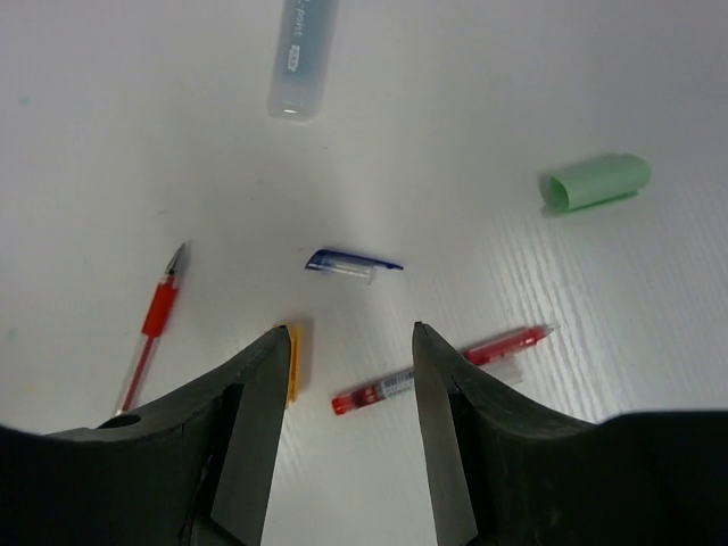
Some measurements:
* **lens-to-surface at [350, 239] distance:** 23.6 centimetres
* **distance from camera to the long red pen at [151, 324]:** 24.2 centimetres
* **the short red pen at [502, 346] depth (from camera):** 22.6 centimetres
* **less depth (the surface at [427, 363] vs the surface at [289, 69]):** the surface at [427, 363]
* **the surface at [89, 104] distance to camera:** 24.8 centimetres
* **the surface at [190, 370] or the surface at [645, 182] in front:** the surface at [645, 182]
